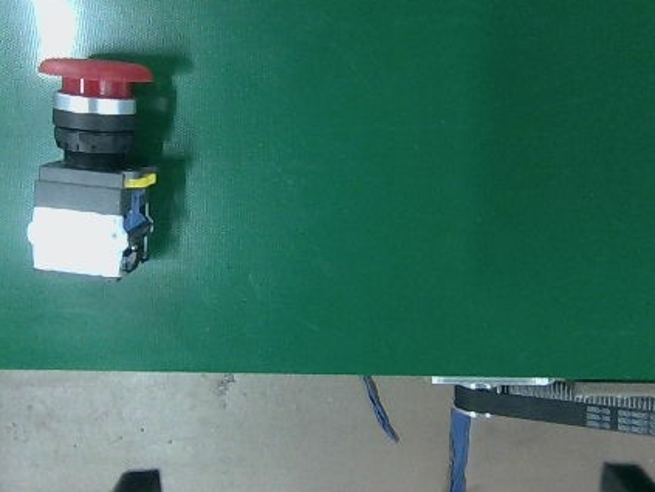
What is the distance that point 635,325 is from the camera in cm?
26.8

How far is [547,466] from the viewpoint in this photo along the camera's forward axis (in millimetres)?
354

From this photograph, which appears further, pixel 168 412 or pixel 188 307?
pixel 168 412

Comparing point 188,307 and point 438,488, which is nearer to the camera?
point 188,307

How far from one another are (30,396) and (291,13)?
243 millimetres

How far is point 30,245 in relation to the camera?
0.285 meters

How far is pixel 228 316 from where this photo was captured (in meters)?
0.283

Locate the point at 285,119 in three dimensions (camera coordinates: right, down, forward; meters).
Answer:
(-0.016, -0.048, 0.269)

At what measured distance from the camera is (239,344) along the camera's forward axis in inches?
11.17

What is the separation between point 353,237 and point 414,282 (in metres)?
0.029

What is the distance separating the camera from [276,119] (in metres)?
0.270

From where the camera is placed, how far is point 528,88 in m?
0.259

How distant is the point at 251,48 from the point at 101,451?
228 mm

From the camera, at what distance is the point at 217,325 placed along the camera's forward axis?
0.284 m

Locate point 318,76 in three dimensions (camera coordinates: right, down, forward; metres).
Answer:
(-0.003, -0.063, 0.265)

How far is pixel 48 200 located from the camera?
256mm

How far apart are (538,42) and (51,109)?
0.608 feet

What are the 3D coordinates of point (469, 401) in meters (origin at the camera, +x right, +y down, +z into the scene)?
(0.061, 0.066, 0.308)

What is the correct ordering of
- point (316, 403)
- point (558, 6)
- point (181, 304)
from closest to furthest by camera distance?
1. point (558, 6)
2. point (181, 304)
3. point (316, 403)

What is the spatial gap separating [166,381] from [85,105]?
0.532 ft

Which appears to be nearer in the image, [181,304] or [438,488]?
[181,304]

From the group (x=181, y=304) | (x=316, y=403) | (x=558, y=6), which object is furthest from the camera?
(x=316, y=403)

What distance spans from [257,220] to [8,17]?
0.123m
